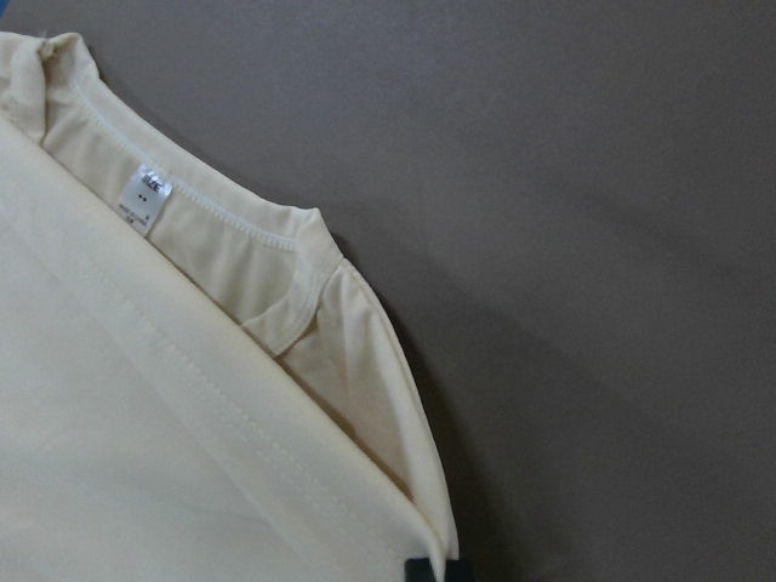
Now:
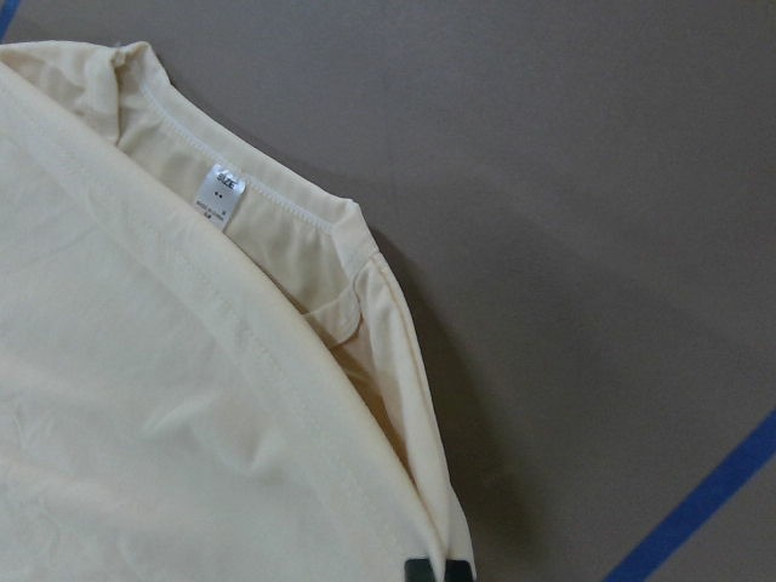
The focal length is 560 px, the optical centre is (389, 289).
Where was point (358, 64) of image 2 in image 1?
[382, 82]
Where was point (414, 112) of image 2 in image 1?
[445, 135]
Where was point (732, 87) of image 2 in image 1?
out of view
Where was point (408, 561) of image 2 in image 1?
moved
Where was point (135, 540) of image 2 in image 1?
out of view
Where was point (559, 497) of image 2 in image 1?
out of view
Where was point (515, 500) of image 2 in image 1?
out of view
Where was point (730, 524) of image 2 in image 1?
out of view
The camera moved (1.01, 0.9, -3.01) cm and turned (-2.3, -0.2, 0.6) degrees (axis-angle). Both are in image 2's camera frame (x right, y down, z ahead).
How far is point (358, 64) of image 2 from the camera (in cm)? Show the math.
Match in image 1: (382, 82)
Lens distortion: small
With the camera's turn undone = (382, 82) rotated by (2.3, 0.2, -0.6) degrees = (382, 56)
Disparity in x = 382 - 358 = 24 px
Pixels from centre = 382 - 389 = -7 px
Depth = (focal length * move right - pixels from centre * move ahead) / disparity = (560 * 1.01 - (-7) * (-3.01)) / 24 = (565.6 - 21.07) / 24 = 544.53 / 24 = 22.7 cm
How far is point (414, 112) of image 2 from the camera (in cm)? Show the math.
Match in image 1: (445, 135)
Lens distortion: small
With the camera's turn undone = (445, 135) rotated by (2.3, 0.2, -0.6) degrees = (446, 110)
Disparity in x = 446 - 414 = 32 px
Pixels from centre = 446 - 389 = 57 px
Depth = (focal length * move right - pixels from centre * move ahead) / disparity = (560 * 1.01 - 57 * (-3.01)) / 32 = (565.6 - (-171.57)) / 32 = 737.17 / 32 = 23.0 cm
